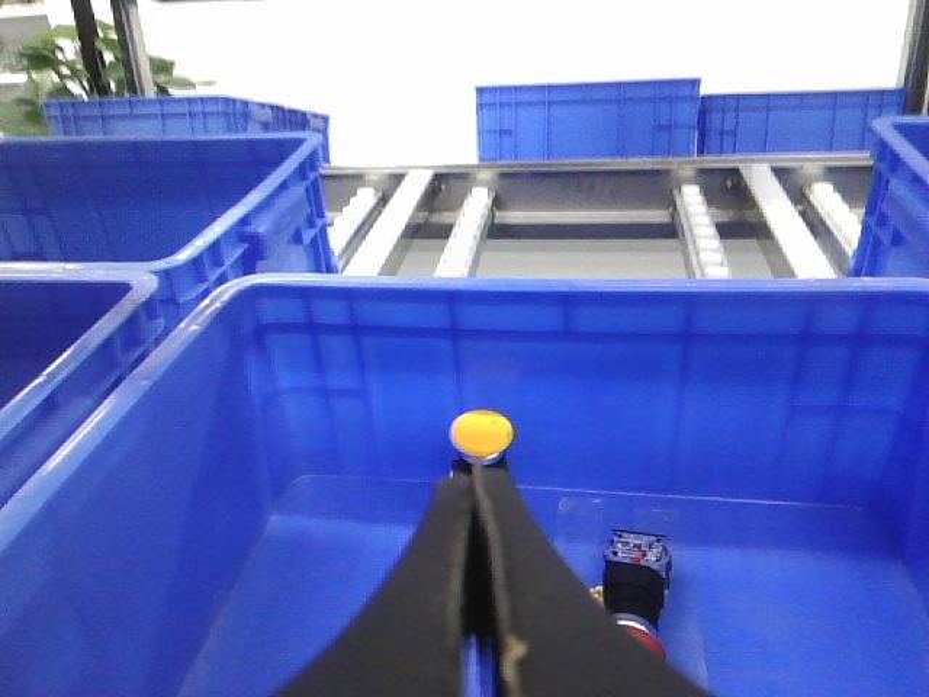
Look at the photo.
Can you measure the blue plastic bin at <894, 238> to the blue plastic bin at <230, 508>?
20.5 in.
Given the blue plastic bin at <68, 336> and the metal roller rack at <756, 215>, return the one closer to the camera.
The blue plastic bin.
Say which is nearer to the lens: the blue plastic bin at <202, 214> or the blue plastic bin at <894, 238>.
The blue plastic bin at <894, 238>.
